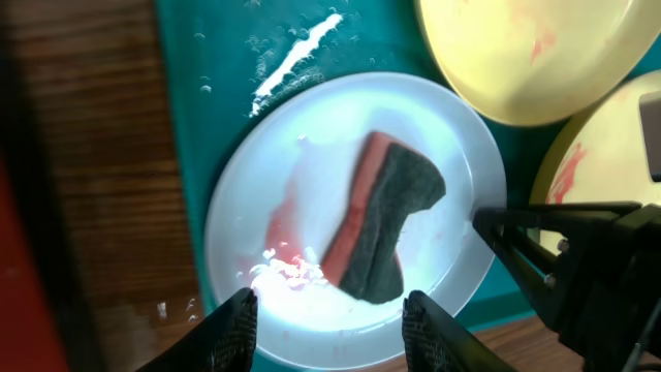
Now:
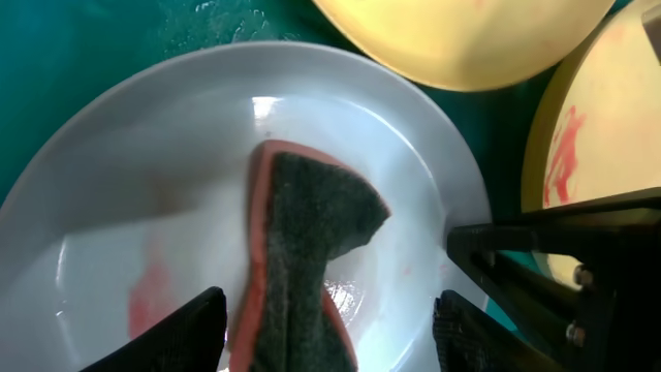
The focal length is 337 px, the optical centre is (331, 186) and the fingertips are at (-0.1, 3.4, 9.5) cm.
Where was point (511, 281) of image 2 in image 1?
[515, 246]
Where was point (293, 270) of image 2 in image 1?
[385, 216]
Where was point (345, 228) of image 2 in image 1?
[422, 196]
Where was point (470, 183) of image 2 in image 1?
[497, 182]
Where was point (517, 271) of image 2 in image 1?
[522, 239]
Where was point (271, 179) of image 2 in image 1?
[385, 158]
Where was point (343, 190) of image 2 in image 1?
[426, 173]
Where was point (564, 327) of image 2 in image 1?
[543, 277]
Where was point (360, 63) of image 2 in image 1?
[449, 96]
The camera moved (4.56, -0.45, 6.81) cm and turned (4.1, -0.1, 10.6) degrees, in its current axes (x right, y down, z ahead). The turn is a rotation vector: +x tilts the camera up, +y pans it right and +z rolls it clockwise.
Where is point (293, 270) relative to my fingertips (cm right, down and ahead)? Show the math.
Match in image 1: (385, 216)
Lens distortion: small
Without the rotation = (385, 216) rotated by (-4.1, 0.1, -10.6) degrees = (393, 230)
Disparity in x = 393 − 293 = 100 px
Pixels from centre = 393 − 331 = 62 px
Depth = (focal length × move right − pixels from centre × move ahead) ÷ disparity = (337 × 4.56 − 62 × 6.81) ÷ 100 = (1536.72 − 422.22) ÷ 100 = 1114.5 ÷ 100 = 11.1 cm
Right of the camera = (x − centre x) × depth ÷ focal length = (293 − 331) × 11.1 ÷ 337 = -1.3 cm
Down from the camera = (y − centre y) × depth ÷ focal length = (270 − 186) × 11.1 ÷ 337 = 2.8 cm
From the fingertips = (right, down, depth) − fingertips = (-1.3, 2.8, 11.1) − (-0.1, 3.4, 9.5) = (-1.2, -0.6, 1.6) cm
Between the fingers? no
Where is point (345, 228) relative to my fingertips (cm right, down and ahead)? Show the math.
Match in image 1: (422, 196)
Lens distortion: small
Without the rotation = (422, 196) rotated by (-4.1, 0.1, -10.6) degrees = (425, 203)
Disparity in x = 425 − 345 = 80 px
Pixels from centre = 425 − 331 = 94 px
Depth = (focal length × move right − pixels from centre × move ahead) ÷ disparity = (337 × 4.56 − 94 × 6.81) ÷ 80 = (1536.72 − 640.14) ÷ 80 = 896.58 ÷ 80 = 11.2 cm
Right of the camera = (x − centre x) × depth ÷ focal length = (345 − 331) × 11.2 ÷ 337 = 0.5 cm
Down from the camera = (y − centre y) × depth ÷ focal length = (228 − 186) × 11.2 ÷ 337 = 1.4 cm
From the fingertips = (right, down, depth) − fingertips = (0.5, 1.4, 11.2) − (-0.1, 3.4, 9.5) = (0.6, -2.0, 1.7) cm
Between the fingers? no
